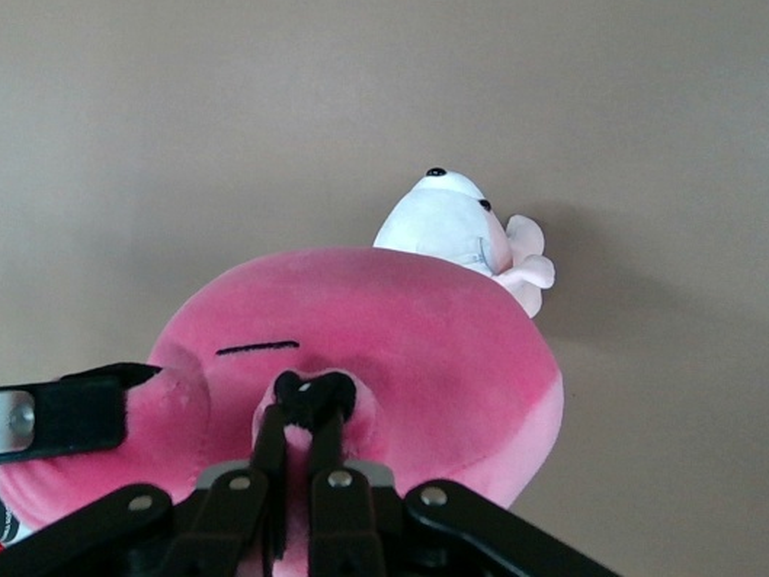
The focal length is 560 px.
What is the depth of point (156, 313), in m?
0.810
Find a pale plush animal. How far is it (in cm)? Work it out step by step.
Position in the image: (445, 220)
Opposite edges: (399, 202), (555, 271)
Span in the image = sqrt((555 - 399)^2 + (271 - 202)^2) = 171 px
Real span: about 11.9 cm
Depth = focal length * real span / span in the image = 560 * 11.9 / 171 = 39.0 cm
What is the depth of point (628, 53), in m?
0.463
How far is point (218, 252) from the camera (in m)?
0.733
